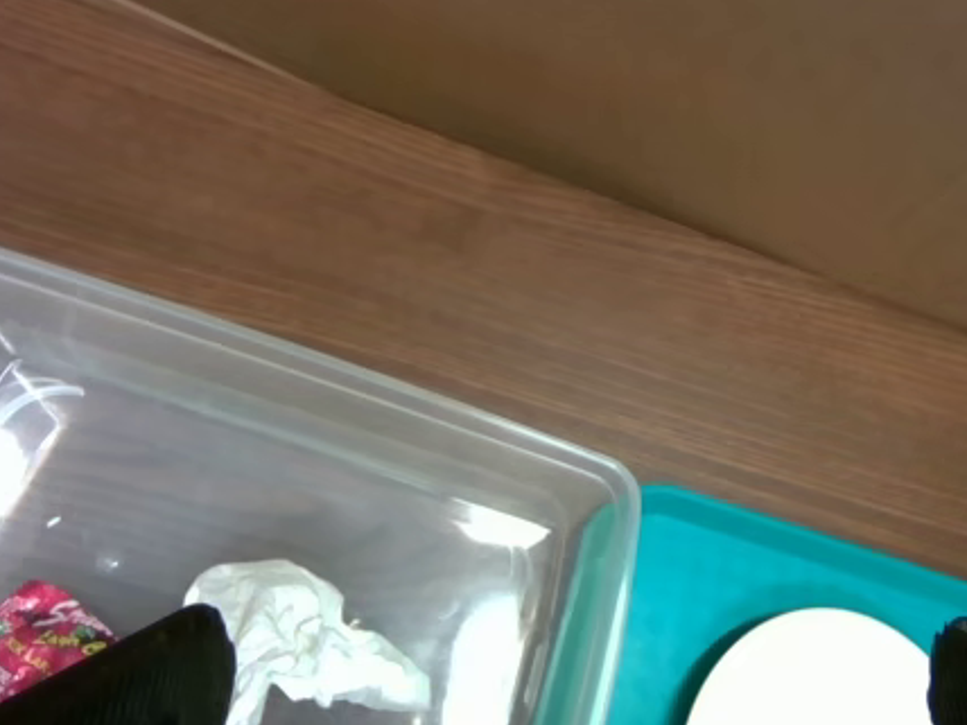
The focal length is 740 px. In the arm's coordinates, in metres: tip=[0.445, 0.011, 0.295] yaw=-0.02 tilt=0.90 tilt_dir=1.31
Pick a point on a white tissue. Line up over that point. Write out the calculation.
White tissue: at (303, 653)
Where the gripper would land: (409, 687)
Gap right in the picture ≈ -0.047 m
Gap up in the picture ≈ 0.012 m
Picture right, in the arm's axes = (cos(yaw), sin(yaw)) = (cos(-0.02), sin(-0.02)) = (1.000, -0.020)
Picture up, in the arm's axes = (-sin(yaw), cos(yaw)) = (0.020, 1.000)
Move = gap right × picture right + gap up × picture up = -0.047 × (1.000, -0.020) + 0.012 × (0.020, 1.000) = (-0.047, 0.013) m
Goal = tip + move = (0.445, 0.011) + (-0.047, 0.013) = (0.398, 0.024) m
Distance to move = √((-0.047)² + 0.013²) = 0.049 m
Already lined up (within 0.02 m)? 0.049 ≥ 0.02, so no
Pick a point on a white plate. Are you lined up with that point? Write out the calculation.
White plate: at (812, 705)
Where the gripper would land: (409, 687)
Gap right in the picture ≈ 0.225 m
Gap up in the picture ≈ -0.006 m
Picture right, in the arm's axes = (cos(yaw), sin(yaw)) = (cos(-0.02), sin(-0.02)) = (1.000, -0.020)
Picture up, in the arm's axes = (-sin(yaw), cos(yaw)) = (0.020, 1.000)
Move = gap right × picture right + gap up × picture up = 0.225 × (1.000, -0.020) + (-0.006) × (0.020, 1.000) = (0.225, -0.011) m
Goal = tip + move = (0.445, 0.011) + (0.225, -0.011) = (0.670, 0.000) m
Distance to move = √(0.225² + (-0.011)²) = 0.225 m
Lined up (within 0.02 m)? 0.225 ≥ 0.02, so no
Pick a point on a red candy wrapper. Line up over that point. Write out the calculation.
Red candy wrapper: at (44, 633)
Where the gripper would land: (409, 687)
Gap right in the picture ≈ -0.152 m
Gap up in the picture ≈ 0.018 m
Picture right, in the arm's axes = (cos(yaw), sin(yaw)) = (cos(-0.02), sin(-0.02)) = (1.000, -0.020)
Picture up, in the arm's axes = (-sin(yaw), cos(yaw)) = (0.020, 1.000)
Move = gap right × picture right + gap up × picture up = -0.152 × (1.000, -0.020) + 0.018 × (0.020, 1.000) = (-0.152, 0.021) m
Goal = tip + move = (0.445, 0.011) + (-0.152, 0.021) = (0.293, 0.032) m
Distance to move = √((-0.152)² + 0.021²) = 0.153 m
Already lined up (within 0.02 m)? 0.153 ≥ 0.02, so no
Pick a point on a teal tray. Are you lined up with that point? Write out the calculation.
Teal tray: at (735, 568)
Where the gripper would land: (409, 687)
Gap right in the picture ≈ 0.183 m
Gap up in the picture ≈ 0.069 m
Picture right, in the arm's axes = (cos(yaw), sin(yaw)) = (cos(-0.02), sin(-0.02)) = (1.000, -0.020)
Picture up, in the arm's axes = (-sin(yaw), cos(yaw)) = (0.020, 1.000)
Move = gap right × picture right + gap up × picture up = 0.183 × (1.000, -0.020) + 0.069 × (0.020, 1.000) = (0.184, 0.065) m
Goal = tip + move = (0.445, 0.011) + (0.184, 0.065) = (0.629, 0.076) m
Distance to move = √(0.184² + 0.065²) = 0.195 m
Lined up (within 0.02 m)? 0.195 ≥ 0.02, so no
